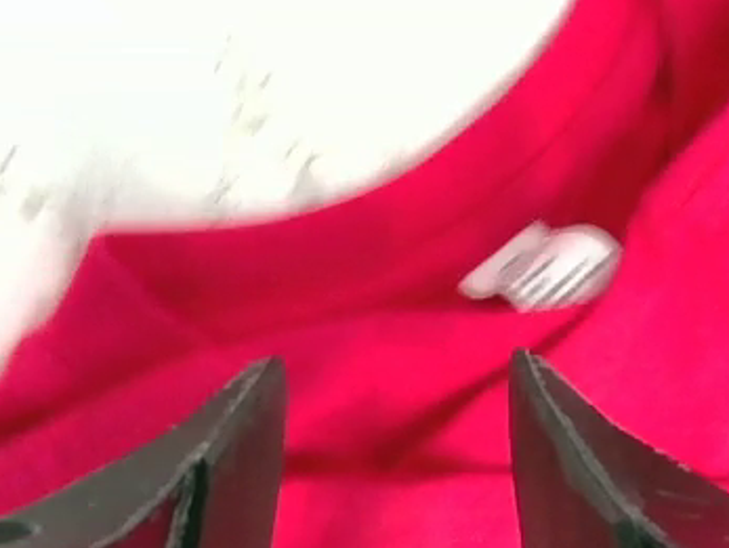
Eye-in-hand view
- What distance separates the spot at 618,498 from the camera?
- around 8.2 cm
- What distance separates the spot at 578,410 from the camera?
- around 11.3 cm
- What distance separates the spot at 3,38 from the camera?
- around 15.2 cm
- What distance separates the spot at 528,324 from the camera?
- around 17.8 cm
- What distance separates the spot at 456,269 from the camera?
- around 18.4 cm
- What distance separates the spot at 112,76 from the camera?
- around 16.0 cm
